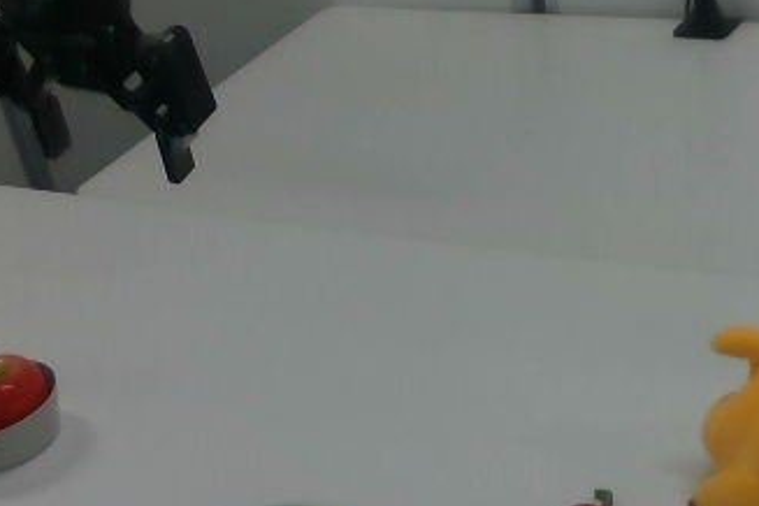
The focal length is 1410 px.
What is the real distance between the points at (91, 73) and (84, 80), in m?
0.021
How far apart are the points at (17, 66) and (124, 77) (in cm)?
9.7
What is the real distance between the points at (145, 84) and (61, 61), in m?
0.051
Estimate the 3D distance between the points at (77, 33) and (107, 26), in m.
0.020
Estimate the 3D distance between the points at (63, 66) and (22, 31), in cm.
4.7
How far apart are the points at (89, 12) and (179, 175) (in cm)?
12.5
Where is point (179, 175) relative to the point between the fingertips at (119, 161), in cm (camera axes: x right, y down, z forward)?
4.4, 1.1, -2.1
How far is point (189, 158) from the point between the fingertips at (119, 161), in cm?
5.6
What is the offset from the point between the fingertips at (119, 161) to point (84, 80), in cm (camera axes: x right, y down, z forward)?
-0.6, -4.3, -5.6
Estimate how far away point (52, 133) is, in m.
0.908
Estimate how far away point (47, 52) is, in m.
0.837
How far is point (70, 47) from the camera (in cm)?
83.8
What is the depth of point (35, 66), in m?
0.851
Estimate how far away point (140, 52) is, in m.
0.829
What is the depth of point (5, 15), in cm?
80.7
